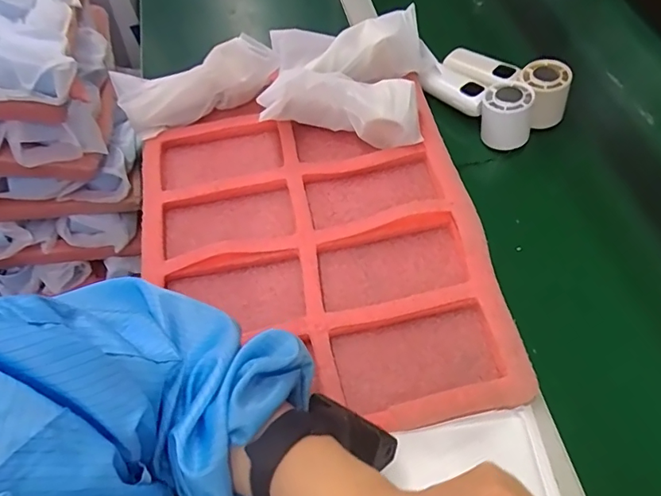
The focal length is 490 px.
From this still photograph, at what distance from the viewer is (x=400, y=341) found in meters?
0.44

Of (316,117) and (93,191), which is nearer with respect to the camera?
(316,117)

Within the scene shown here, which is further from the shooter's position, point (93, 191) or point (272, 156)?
point (93, 191)

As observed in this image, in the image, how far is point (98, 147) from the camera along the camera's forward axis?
597 millimetres

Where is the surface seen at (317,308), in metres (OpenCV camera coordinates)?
(-0.012, 0.055, 0.451)

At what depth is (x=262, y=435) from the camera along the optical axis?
0.986 ft

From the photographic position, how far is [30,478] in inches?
7.77

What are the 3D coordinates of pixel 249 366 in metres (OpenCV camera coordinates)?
(-0.053, 0.078, 0.322)

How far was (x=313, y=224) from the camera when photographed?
50.2 cm

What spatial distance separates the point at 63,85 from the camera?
1.666 ft

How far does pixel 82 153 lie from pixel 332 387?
0.41m

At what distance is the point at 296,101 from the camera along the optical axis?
53.7 centimetres

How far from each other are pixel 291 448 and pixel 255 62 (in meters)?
0.44

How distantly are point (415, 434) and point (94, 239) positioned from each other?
522 millimetres

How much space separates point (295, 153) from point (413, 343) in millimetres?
254

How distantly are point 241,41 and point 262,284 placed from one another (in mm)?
287

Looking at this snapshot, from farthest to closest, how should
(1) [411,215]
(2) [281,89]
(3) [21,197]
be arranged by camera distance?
(3) [21,197]
(2) [281,89]
(1) [411,215]

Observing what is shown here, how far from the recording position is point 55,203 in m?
0.63

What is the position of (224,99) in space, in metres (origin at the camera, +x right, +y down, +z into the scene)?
(-0.127, -0.179, 0.590)

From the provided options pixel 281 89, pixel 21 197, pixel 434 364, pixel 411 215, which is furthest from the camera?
pixel 21 197

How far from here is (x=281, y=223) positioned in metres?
0.52

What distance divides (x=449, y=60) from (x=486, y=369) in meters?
0.39

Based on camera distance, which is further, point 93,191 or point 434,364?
point 93,191
